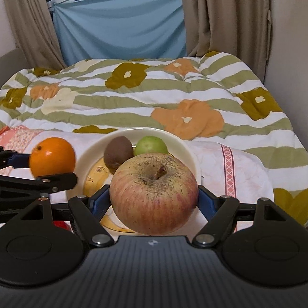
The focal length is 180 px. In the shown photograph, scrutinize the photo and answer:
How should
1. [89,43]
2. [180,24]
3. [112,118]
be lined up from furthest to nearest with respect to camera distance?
[89,43]
[180,24]
[112,118]

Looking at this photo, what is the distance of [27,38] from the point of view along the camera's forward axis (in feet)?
3.379

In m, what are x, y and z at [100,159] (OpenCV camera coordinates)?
(-0.094, 0.010, 0.302)

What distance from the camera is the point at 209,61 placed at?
36.83 inches

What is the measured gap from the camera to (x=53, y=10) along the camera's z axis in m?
0.977

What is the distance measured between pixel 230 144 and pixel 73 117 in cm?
68.5

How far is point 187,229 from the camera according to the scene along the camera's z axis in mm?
210

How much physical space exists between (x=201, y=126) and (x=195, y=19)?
80.5 cm

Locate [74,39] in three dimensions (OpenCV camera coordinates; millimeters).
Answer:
(-723, -1023, 1220)

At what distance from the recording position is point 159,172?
12.2 cm

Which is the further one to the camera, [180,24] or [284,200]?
[180,24]

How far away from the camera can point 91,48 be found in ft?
4.227

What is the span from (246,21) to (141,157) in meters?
1.290

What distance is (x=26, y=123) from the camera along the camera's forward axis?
31.26 inches

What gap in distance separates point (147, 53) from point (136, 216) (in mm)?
1465

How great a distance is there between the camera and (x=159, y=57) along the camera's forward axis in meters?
1.298

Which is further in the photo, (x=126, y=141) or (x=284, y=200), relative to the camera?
(x=284, y=200)

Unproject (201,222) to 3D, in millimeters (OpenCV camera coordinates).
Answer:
(62, 90, 214)

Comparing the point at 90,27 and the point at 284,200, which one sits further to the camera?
the point at 90,27

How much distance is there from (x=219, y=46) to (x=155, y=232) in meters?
1.175

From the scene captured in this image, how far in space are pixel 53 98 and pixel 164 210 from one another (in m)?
1.050

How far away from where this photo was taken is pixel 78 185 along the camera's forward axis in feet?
0.844

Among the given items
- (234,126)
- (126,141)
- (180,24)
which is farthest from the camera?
(180,24)
